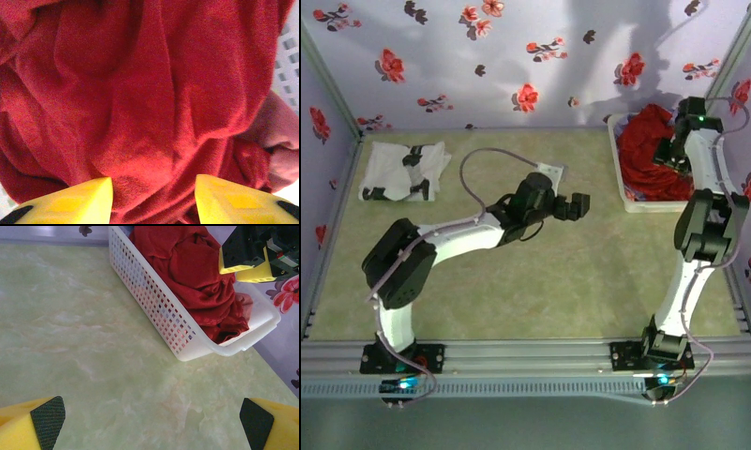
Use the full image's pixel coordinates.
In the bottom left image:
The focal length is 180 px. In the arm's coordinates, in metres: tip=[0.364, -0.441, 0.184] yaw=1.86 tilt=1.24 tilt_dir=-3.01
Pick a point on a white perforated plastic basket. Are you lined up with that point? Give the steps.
White perforated plastic basket: pixel (154, 300)
Going straight down, the gripper lands at: (94, 445)
Gap right in the picture ≈ 0.044 m
Gap up in the picture ≈ 0.206 m
Picture right, in the arm's axes = (cos(yaw), sin(yaw)) = (cos(1.86), sin(1.86)) = (-0.285, 0.958)
Picture up, in the arm's axes = (-sin(yaw), cos(yaw)) = (-0.958, -0.285)
Move = gap right × picture right + gap up × picture up = 0.044 × (-0.285, 0.958) + 0.206 × (-0.958, -0.285) = (-0.210, -0.017) m
Target = tip + move = (0.364, -0.441) + (-0.210, -0.017) = (0.154, -0.458) m
Distance to move = √((-0.210)² + (-0.017)²) = 0.211 m
Lined up (within 0.02 m)? 0.211 ≥ 0.02, so no
